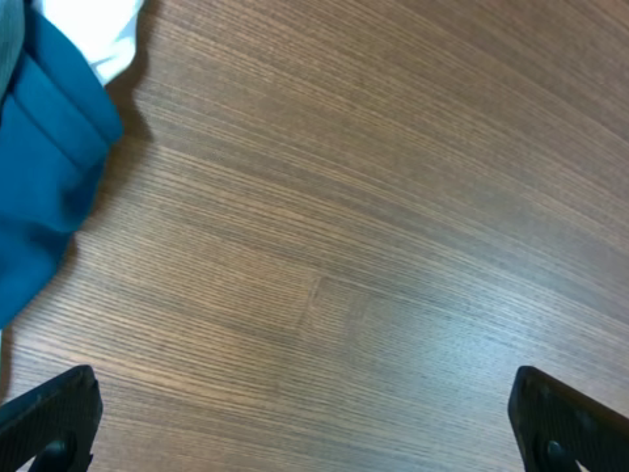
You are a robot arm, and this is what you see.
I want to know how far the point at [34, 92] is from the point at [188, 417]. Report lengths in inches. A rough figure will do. 8
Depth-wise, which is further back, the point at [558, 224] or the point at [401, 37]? point at [558, 224]
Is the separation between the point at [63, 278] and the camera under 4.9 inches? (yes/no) no
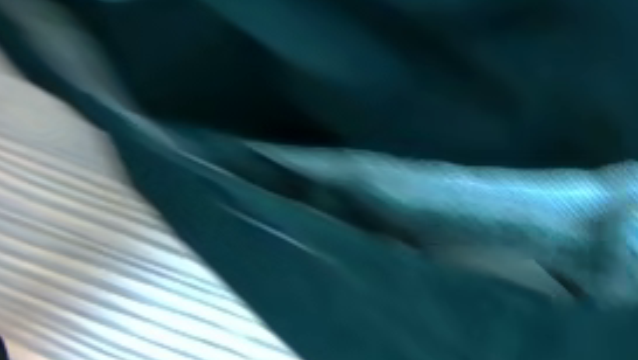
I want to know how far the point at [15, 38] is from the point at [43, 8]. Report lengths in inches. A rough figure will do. 1
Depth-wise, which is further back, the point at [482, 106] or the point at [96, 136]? point at [96, 136]
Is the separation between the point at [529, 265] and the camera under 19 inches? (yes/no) yes
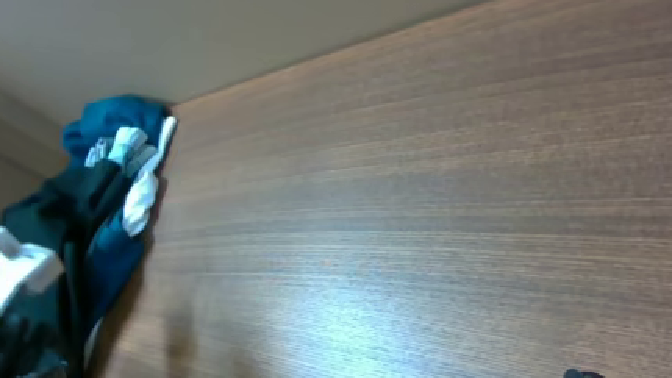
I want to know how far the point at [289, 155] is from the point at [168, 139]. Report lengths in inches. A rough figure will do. 12
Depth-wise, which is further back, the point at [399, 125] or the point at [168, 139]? point at [168, 139]
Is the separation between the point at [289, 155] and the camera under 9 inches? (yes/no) no
